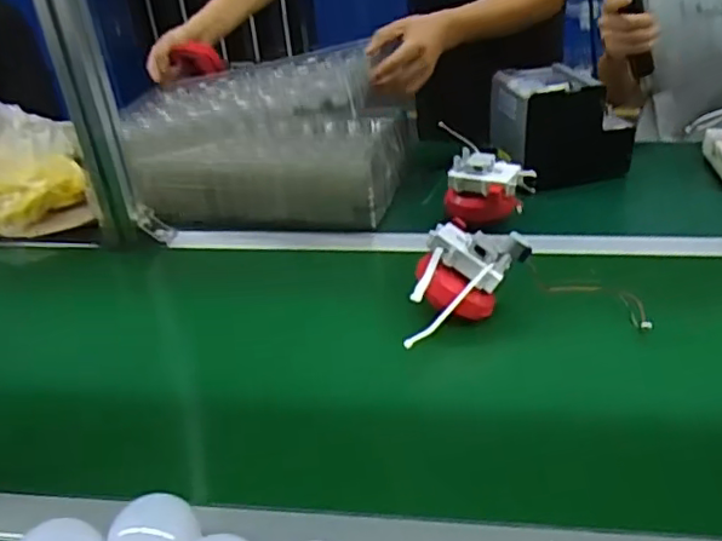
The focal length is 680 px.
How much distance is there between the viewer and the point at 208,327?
97.8 cm

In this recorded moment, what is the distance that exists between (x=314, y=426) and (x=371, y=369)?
118mm

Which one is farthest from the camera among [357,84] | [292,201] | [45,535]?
[292,201]

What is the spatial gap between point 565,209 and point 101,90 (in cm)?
62.8

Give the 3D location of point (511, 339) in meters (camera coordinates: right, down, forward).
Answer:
(0.211, 0.096, 0.943)

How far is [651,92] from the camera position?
1164mm

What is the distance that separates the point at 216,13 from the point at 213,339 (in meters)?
0.567

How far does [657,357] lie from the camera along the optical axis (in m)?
0.940

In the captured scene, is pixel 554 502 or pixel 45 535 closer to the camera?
pixel 45 535

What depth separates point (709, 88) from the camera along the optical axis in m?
1.094

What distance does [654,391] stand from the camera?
0.942 m

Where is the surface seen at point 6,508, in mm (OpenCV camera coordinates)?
(-293, 198, 577)

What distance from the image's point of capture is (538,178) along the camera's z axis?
936 mm

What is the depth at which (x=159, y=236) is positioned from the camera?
2.942 feet

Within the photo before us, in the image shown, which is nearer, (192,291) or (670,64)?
(192,291)

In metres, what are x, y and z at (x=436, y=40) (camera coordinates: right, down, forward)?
(0.103, -0.313, 0.925)

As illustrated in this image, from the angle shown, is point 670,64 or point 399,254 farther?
point 670,64

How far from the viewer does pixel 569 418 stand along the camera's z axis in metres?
0.943

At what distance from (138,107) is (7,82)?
1.430 ft

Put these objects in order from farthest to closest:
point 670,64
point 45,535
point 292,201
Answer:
1. point 670,64
2. point 292,201
3. point 45,535

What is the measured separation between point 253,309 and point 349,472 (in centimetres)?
27.4

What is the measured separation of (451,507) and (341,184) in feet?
1.589

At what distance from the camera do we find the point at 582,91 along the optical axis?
2.955ft
